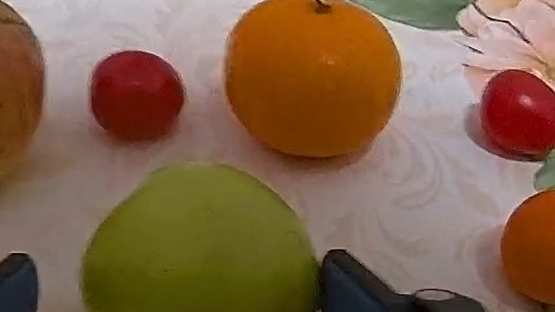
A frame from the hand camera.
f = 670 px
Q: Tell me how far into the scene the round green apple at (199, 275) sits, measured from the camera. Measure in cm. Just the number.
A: 12.8
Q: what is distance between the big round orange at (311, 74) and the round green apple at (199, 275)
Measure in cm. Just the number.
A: 9.5
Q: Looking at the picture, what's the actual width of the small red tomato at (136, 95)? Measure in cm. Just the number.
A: 3.3
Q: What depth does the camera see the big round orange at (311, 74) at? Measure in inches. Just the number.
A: 8.0
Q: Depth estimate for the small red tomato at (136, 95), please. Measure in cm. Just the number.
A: 22.4
